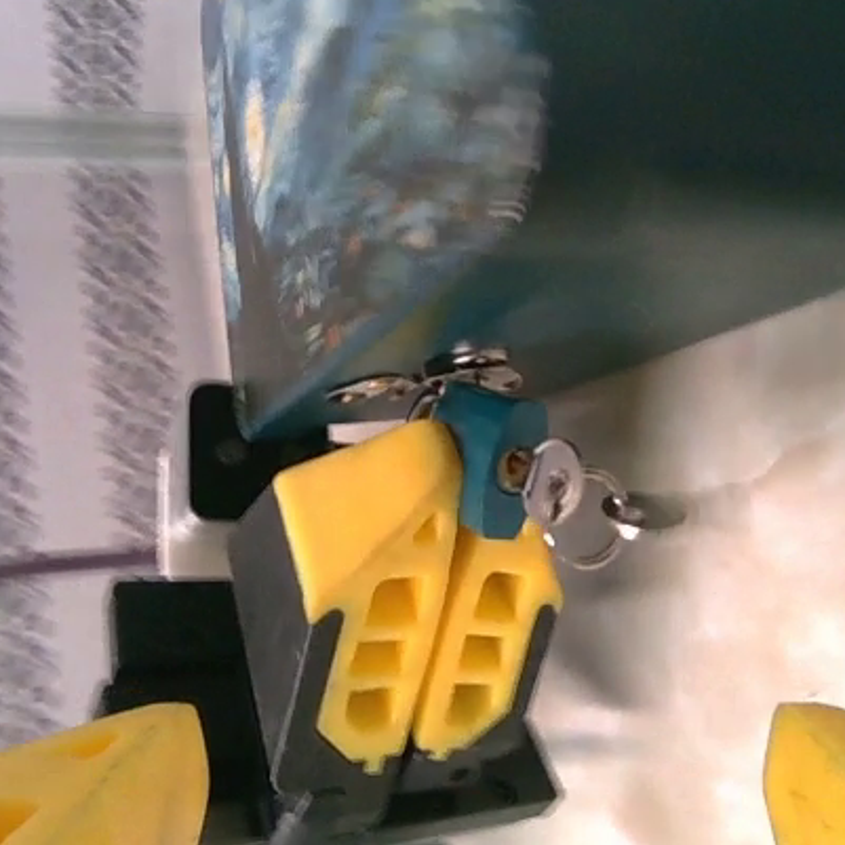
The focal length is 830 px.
how much left or right till im lined up with the key seen at (570, 492) Right by 1.5 cm.
Along the tool's pointing axis, how far past the tip is the key seen at (570, 492)? 5.8 cm.
Do you know how far the fingertips are from the padlock seen at (485, 441)? 5.9 cm.
